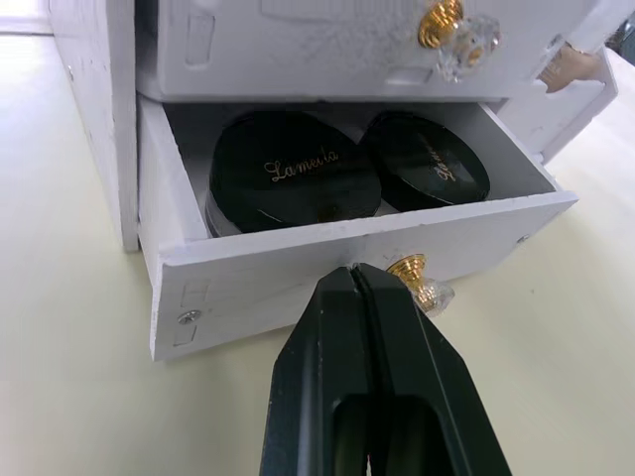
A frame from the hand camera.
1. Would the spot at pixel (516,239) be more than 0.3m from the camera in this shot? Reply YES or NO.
NO
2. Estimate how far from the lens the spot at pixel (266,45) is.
Approximately 0.086m
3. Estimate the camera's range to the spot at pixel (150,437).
Approximately 0.101m
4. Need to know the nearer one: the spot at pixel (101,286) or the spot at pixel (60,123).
The spot at pixel (101,286)
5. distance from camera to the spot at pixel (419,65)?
Approximately 0.110m
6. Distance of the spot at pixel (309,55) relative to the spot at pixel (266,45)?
Approximately 0.011m
